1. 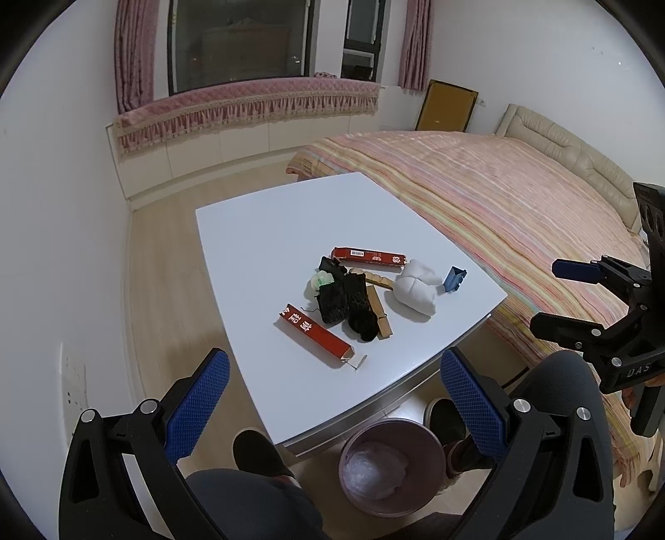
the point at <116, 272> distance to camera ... 765 millimeters
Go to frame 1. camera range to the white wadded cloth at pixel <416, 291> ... 263 millimeters
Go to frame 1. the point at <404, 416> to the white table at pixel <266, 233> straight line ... 604 millimeters
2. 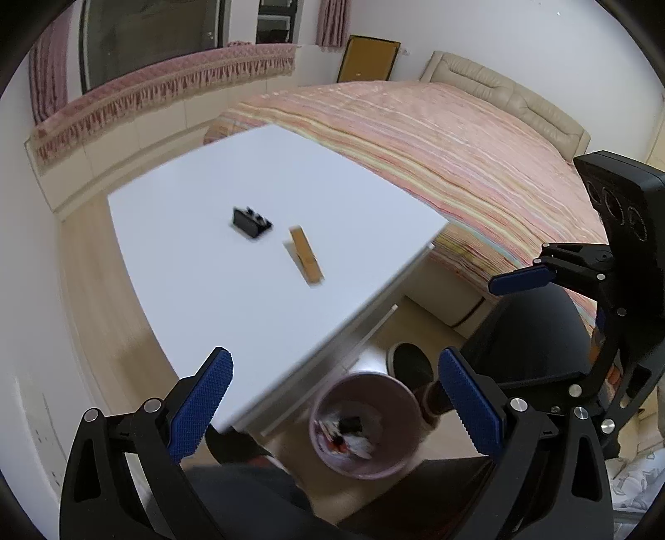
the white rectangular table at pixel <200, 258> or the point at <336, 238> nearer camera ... the white rectangular table at pixel <200, 258>
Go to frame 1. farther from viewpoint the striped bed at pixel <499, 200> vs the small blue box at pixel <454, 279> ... the striped bed
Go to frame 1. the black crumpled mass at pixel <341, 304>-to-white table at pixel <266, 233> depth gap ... 108 millimeters
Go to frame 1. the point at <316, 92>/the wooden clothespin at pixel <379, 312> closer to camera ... the wooden clothespin at pixel <379, 312>
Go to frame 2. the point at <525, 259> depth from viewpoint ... 447 millimeters
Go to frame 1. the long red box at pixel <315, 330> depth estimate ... 238 millimeters
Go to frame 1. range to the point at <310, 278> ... 302 millimeters
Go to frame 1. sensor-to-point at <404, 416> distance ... 633 millimeters
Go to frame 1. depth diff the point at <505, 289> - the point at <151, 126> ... -484 millimeters
